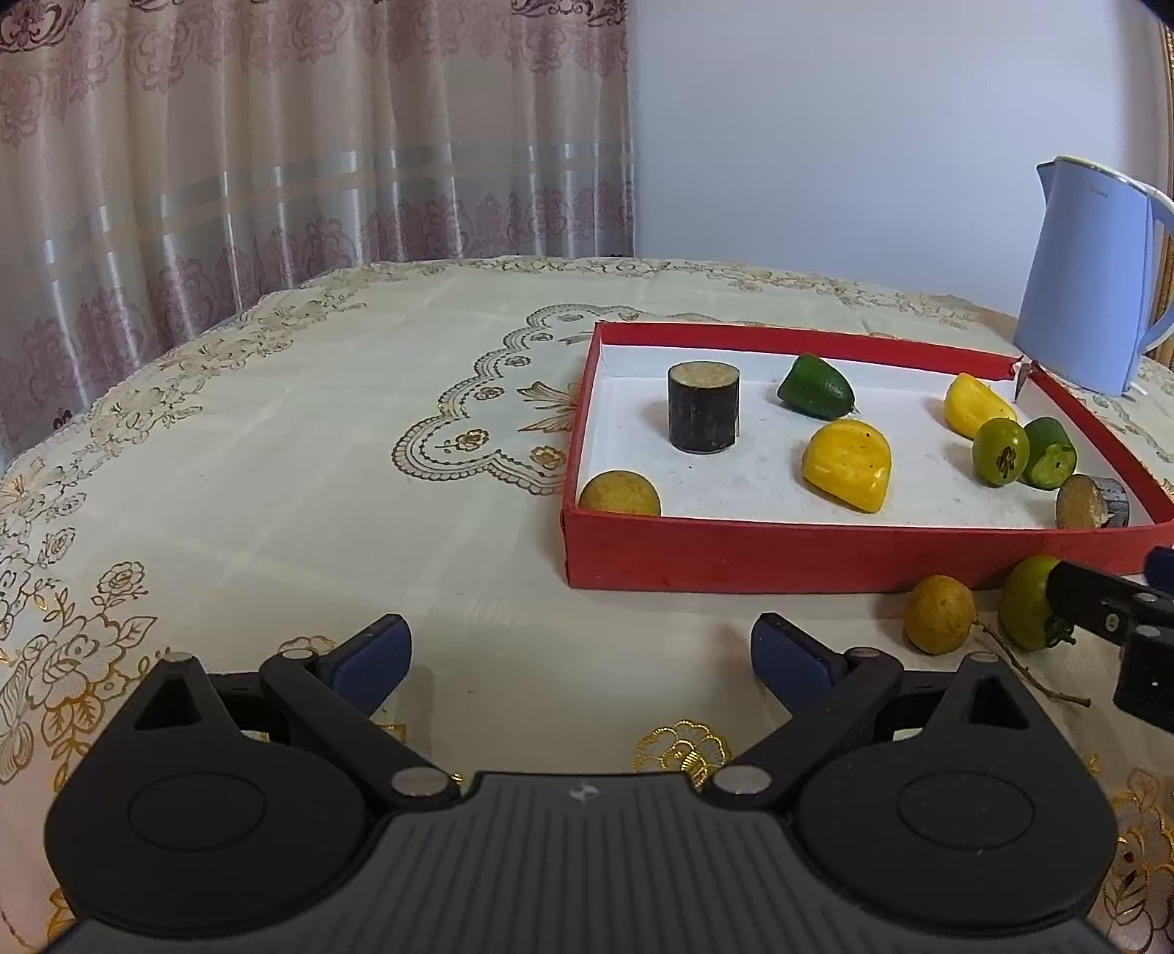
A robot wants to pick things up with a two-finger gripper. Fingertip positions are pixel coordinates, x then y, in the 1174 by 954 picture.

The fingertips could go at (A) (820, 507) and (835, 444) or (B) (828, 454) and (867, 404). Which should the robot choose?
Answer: A

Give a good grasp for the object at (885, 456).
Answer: [[781, 458], [906, 497]]

